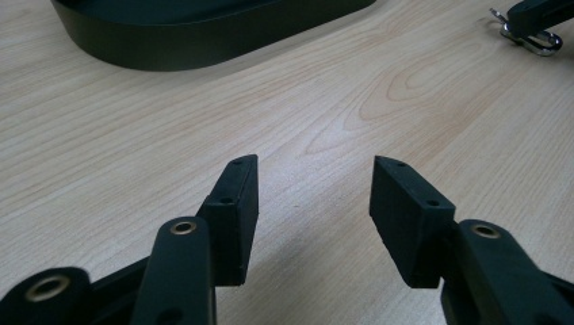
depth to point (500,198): 6.1 inches
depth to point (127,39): 6.8 inches
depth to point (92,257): 4.7 inches
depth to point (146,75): 7.3 inches
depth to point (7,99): 6.4 inches
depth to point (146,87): 7.1 inches
